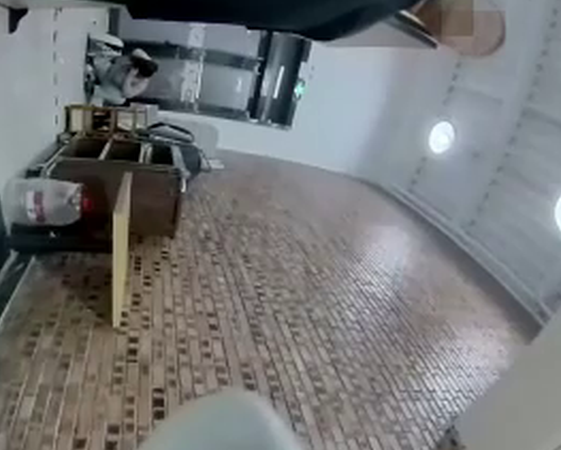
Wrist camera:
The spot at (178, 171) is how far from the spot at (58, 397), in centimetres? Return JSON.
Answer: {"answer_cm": 165}
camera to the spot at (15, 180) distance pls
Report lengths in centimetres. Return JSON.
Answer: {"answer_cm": 152}
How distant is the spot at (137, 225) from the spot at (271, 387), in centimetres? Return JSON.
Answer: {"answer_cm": 136}
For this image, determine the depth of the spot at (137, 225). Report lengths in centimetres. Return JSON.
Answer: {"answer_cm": 204}
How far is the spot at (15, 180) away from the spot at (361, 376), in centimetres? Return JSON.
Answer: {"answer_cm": 225}
